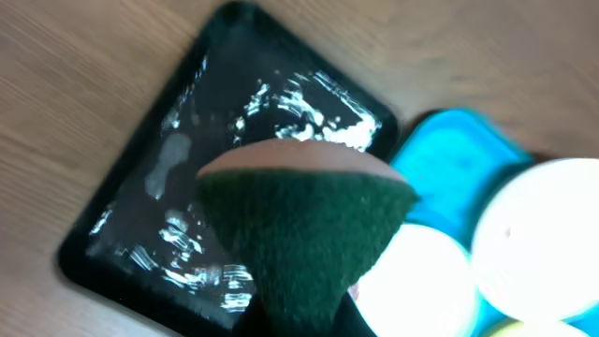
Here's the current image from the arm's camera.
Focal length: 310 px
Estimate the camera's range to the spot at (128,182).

26.9 cm.

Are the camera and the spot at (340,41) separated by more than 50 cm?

Nope.

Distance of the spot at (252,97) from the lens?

27.9 cm.

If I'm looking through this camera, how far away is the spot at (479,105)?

31.6 cm.

